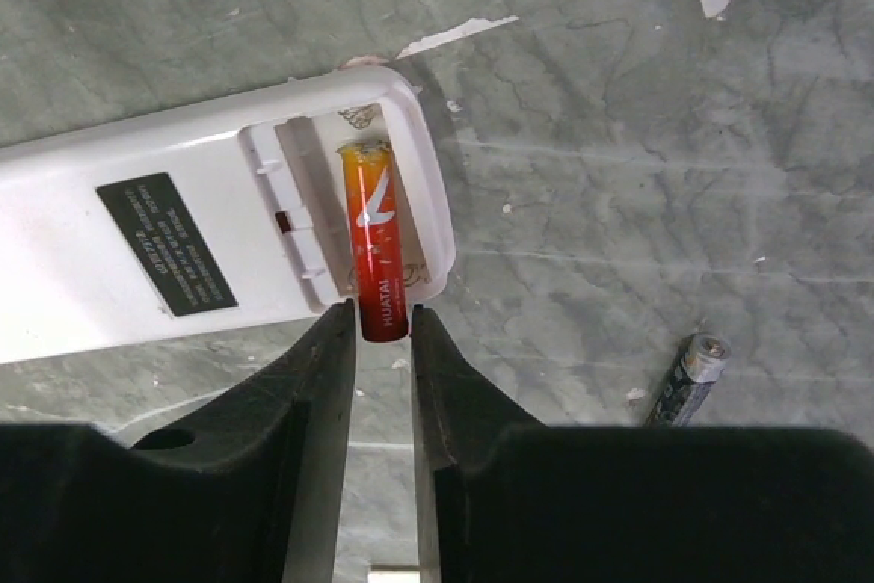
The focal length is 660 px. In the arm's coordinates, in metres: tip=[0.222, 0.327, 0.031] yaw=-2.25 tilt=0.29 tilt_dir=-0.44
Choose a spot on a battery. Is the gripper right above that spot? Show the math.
Battery: at (364, 156)
Going straight down, the gripper lands at: (380, 319)
Gap right in the image ~ -0.003 m
Gap up in the image ~ 0.039 m
Image right, in the arm's axes = (cos(yaw), sin(yaw)) = (cos(-2.25), sin(-2.25)) = (-0.628, -0.778)
Image up, in the arm's axes = (-sin(yaw), cos(yaw)) = (0.778, -0.628)
Move = gap right * image right + gap up * image up = -0.003 * (-0.628, -0.778) + 0.039 * (0.778, -0.628) = (0.032, -0.022) m
Target = tip + move = (0.222, 0.327) + (0.032, -0.022) = (0.254, 0.305) m
Distance to move = sqrt(0.032**2 + (-0.022)**2) = 0.039 m
Lined up (within 0.02 m)? 0.039 >= 0.02, so no
